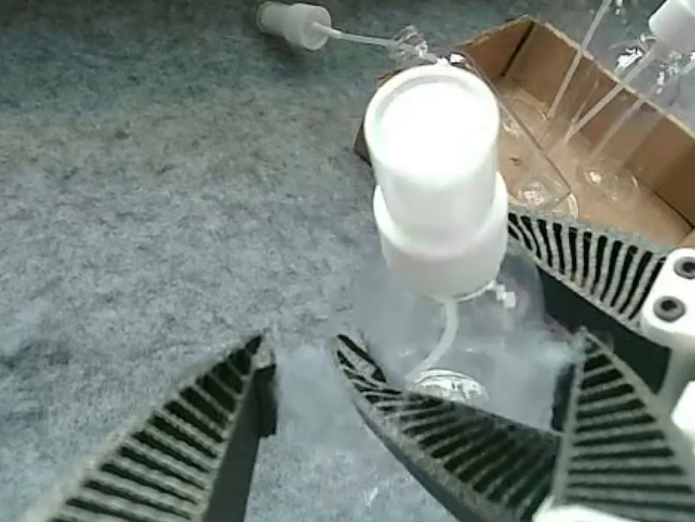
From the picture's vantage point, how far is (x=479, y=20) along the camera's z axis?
46.9 cm

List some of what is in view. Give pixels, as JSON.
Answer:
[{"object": "clear bottle", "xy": [460, 332]}]

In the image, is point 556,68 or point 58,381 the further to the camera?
point 556,68

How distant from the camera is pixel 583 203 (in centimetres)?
37.8

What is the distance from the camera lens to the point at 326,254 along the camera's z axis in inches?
11.83

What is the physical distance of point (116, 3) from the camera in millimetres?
360

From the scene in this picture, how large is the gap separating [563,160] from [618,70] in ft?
0.293

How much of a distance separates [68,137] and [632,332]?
0.822 ft

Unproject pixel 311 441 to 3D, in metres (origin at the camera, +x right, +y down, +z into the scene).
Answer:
(-0.013, 0.066, 0.245)

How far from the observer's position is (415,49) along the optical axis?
0.320 metres

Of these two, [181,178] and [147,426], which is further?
[181,178]

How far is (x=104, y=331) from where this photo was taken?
24.5 centimetres

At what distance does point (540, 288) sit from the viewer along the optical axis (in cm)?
15.4

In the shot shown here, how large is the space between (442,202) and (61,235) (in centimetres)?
20.9

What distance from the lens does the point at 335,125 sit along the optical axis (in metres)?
0.357

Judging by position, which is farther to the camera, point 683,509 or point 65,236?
point 65,236

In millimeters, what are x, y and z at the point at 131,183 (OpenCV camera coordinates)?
(-95, -34, 290)

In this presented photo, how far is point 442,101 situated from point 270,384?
0.061 meters
